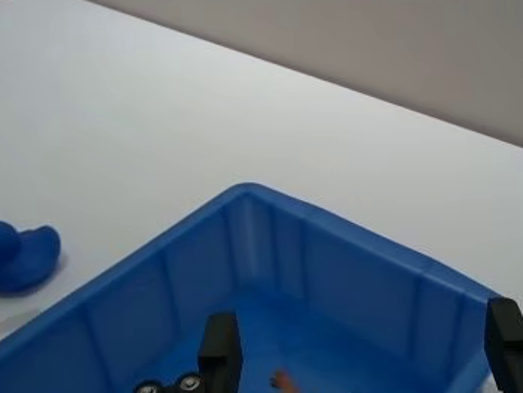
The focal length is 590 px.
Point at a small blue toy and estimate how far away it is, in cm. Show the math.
Position in the image: (14, 260)
Edge pixels: (7, 295), (14, 227)
Size in the image = sqrt((14 - 7)**2 + (295 - 227)**2) = 68 px
Real size ~ 4.3 cm
Depth = focal length * real size / size in the image = 590 * 4.3 / 68 = 37.3 cm
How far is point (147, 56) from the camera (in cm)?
66.3
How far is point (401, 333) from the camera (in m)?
0.318
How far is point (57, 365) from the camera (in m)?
0.268
